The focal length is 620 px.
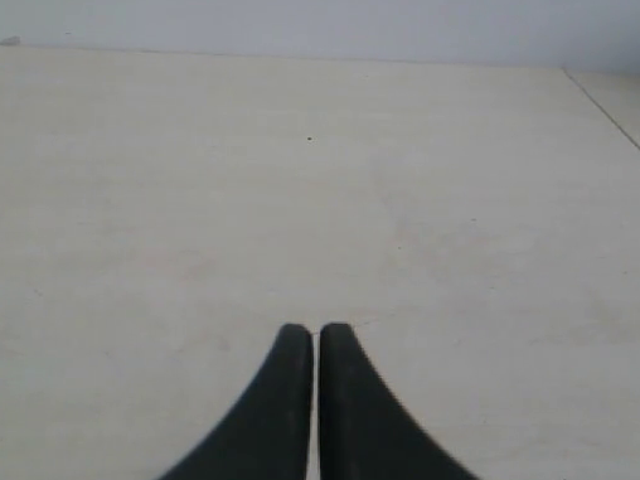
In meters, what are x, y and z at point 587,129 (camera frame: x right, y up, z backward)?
(0.258, 0.107, -0.595)

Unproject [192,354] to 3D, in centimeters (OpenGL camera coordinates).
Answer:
(-6.9, -6.1, -34.0)

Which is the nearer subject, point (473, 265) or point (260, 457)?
point (260, 457)

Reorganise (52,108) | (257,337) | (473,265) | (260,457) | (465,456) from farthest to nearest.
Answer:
(52,108) → (473,265) → (257,337) → (465,456) → (260,457)

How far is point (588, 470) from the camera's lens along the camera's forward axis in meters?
0.309

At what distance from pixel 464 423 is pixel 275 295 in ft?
0.427

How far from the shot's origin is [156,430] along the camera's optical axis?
30.4cm

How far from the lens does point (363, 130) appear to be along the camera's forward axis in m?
0.552

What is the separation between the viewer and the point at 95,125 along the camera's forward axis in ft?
1.704

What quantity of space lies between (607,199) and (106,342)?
390 mm

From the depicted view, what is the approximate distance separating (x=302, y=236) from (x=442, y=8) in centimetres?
34.9

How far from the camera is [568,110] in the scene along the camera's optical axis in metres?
0.624

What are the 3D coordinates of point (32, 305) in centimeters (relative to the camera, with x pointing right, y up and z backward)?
(-16.2, -3.7, -35.8)

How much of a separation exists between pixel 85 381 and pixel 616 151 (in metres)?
0.482

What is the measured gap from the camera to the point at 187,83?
595 mm

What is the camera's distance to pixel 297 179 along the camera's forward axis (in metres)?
0.481

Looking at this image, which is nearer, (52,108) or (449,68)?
(52,108)

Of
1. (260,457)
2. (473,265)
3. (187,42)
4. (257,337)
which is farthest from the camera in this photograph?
(187,42)

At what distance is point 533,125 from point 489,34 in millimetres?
135

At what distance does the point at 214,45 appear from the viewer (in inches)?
25.36

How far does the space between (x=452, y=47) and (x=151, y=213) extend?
0.404 meters

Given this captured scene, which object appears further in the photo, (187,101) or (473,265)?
(187,101)

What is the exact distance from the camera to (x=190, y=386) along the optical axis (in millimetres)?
325
